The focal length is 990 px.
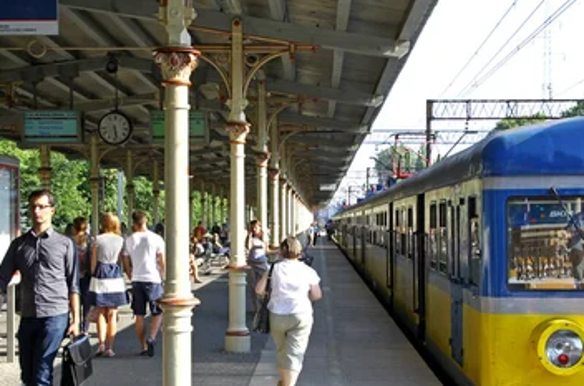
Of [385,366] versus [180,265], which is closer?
[180,265]

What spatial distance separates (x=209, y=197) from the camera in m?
56.2

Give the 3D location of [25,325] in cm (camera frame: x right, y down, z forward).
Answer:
(-189, 95, 716)

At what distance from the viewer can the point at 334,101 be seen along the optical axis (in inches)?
848

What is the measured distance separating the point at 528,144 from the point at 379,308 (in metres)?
10.9

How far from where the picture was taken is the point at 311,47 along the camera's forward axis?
44.9 feet

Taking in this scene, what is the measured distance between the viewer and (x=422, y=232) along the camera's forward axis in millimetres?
12302

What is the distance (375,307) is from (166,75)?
455 inches

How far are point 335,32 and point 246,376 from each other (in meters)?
5.56

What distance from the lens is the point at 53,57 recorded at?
18.6 m

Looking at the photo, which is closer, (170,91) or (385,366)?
(170,91)

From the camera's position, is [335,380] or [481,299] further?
[335,380]

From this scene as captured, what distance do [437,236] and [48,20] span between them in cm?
457

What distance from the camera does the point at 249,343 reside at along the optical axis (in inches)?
507

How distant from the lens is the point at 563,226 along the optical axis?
7.34 meters

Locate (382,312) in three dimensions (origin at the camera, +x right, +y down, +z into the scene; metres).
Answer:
(1.59, 2.10, 17.30)

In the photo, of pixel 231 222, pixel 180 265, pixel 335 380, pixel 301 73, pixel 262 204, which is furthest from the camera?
pixel 301 73

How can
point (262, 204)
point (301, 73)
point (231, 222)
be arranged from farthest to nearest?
1. point (301, 73)
2. point (262, 204)
3. point (231, 222)

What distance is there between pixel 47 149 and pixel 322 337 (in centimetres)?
832

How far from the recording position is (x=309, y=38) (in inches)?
547

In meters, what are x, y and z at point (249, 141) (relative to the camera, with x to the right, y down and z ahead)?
(-1.30, -1.59, 30.97)

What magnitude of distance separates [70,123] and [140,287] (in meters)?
5.79

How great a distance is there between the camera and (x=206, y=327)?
604 inches
